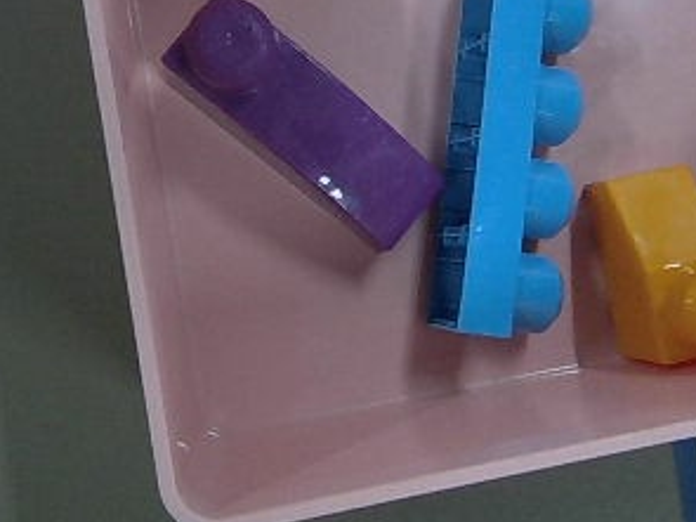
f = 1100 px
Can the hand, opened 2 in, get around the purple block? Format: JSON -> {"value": true}
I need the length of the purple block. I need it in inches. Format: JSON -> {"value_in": 3.9}
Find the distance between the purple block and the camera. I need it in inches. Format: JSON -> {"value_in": 12.8}
